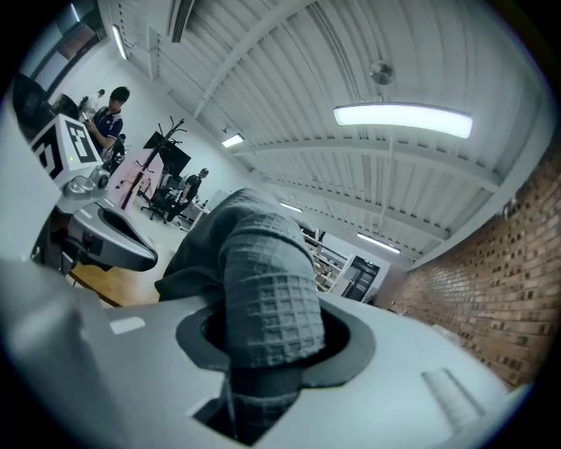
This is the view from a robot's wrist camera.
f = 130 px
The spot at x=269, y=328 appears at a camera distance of 5.4 cm.
